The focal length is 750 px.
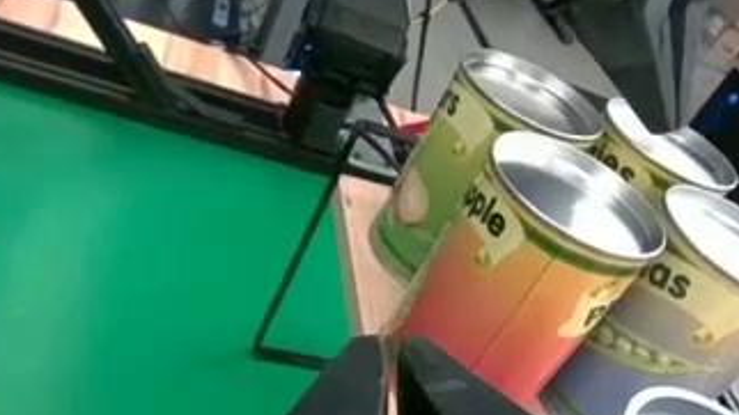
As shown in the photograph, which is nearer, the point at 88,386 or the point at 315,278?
the point at 88,386

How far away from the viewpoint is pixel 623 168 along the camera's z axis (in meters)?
0.331

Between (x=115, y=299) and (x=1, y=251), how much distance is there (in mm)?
76

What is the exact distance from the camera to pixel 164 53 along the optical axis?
2.438 ft

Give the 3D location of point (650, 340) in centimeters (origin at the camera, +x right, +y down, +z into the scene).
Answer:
(10.4, 5.0, 27.9)

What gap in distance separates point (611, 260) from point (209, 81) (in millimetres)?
568

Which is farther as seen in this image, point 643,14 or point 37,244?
point 37,244

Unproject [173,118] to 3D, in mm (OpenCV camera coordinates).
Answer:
(-165, -74, 624)

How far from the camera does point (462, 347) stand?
0.266m

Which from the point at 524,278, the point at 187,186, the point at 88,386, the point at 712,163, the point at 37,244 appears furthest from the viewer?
the point at 187,186

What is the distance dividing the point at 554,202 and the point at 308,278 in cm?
32.2

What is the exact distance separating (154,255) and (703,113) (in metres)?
3.637

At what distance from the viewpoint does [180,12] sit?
240.1 centimetres

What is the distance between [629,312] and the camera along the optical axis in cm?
28.7

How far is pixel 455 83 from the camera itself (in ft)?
1.040

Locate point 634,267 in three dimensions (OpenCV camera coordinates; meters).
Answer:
(0.085, 0.019, 0.243)

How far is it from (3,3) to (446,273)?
23.01 inches

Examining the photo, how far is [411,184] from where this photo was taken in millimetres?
338

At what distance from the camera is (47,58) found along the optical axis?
2.029 ft

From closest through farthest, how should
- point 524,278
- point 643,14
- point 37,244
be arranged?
point 524,278, point 643,14, point 37,244

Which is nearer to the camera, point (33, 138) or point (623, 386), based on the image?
point (623, 386)

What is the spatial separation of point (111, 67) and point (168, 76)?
0.176 feet

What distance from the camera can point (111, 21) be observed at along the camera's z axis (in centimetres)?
57.8
